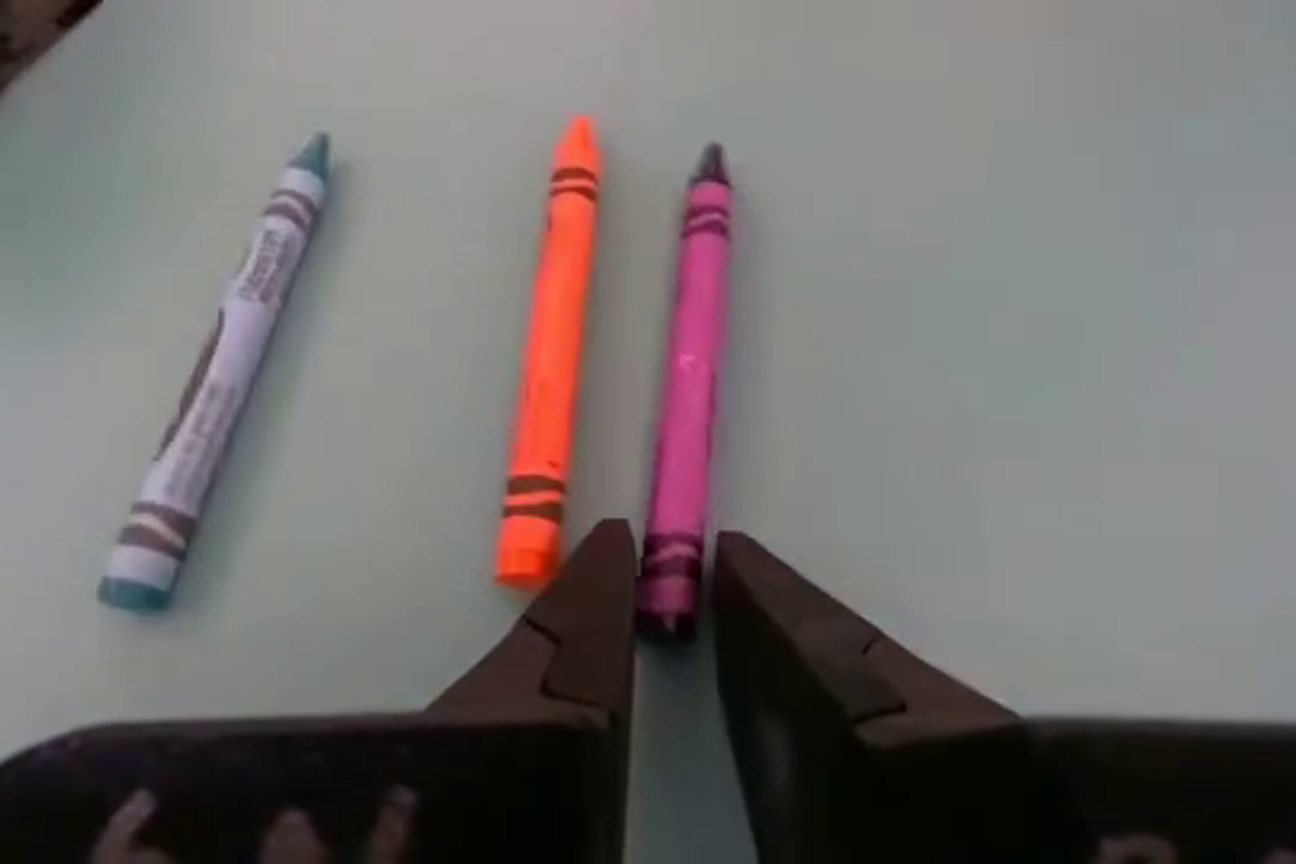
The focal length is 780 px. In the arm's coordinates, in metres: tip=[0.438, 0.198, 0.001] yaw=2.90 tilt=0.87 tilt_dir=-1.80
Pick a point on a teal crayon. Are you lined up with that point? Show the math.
Teal crayon: pixel (222, 387)
Where the gripper would land if lowered vertically: (687, 566)
Error right in the image ≈ -0.068 m
Error up in the image ≈ 0.024 m
Image right, in the arm's axes = (cos(yaw), sin(yaw)) = (cos(2.90), sin(2.90)) = (-0.971, 0.239)
Image up, in the arm's axes = (-sin(yaw), cos(yaw)) = (-0.239, -0.971)
Move = error right × image right + error up × image up = -0.068 × (-0.971, 0.239) + 0.024 × (-0.239, -0.971) = (0.060, -0.040) m
Target = tip + move = (0.438, 0.198) + (0.060, -0.040) = (0.498, 0.158) m
Distance to move = √(0.060² + (-0.040)²) = 0.072 m
Lined up (within 0.02 m)? 0.072 ≥ 0.02, so no
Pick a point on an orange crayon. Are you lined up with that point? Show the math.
Orange crayon: pixel (548, 361)
Where the gripper would land if lowered vertically: (687, 566)
Error right in the image ≈ -0.020 m
Error up in the image ≈ 0.027 m
Image right, in the arm's axes = (cos(yaw), sin(yaw)) = (cos(2.90), sin(2.90)) = (-0.971, 0.239)
Image up, in the arm's axes = (-sin(yaw), cos(yaw)) = (-0.239, -0.971)
Move = error right × image right + error up × image up = -0.020 × (-0.971, 0.239) + 0.027 × (-0.239, -0.971) = (0.013, -0.031) m
Target = tip + move = (0.438, 0.198) + (0.013, -0.031) = (0.451, 0.167) m
Distance to move = √(0.013² + (-0.031)²) = 0.034 m
Lined up (within 0.02 m)? 0.034 ≥ 0.02, so no
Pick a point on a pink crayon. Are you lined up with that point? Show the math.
Pink crayon: pixel (687, 361)
Where the gripper would land if lowered vertically: (687, 566)
Error right in the image ≈ 0.001 m
Error up in the image ≈ 0.027 m
Image right, in the arm's axes = (cos(yaw), sin(yaw)) = (cos(2.90), sin(2.90)) = (-0.971, 0.239)
Image up, in the arm's axes = (-sin(yaw), cos(yaw)) = (-0.239, -0.971)
Move = error right × image right + error up × image up = 0.001 × (-0.971, 0.239) + 0.027 × (-0.239, -0.971) = (-0.007, -0.026) m
Target = tip + move = (0.438, 0.198) + (-0.007, -0.026) = (0.431, 0.172) m
Distance to move = √((-0.007)² + (-0.026)²) = 0.027 m
Lined up (within 0.02 m)? 0.027 ≥ 0.02, so no
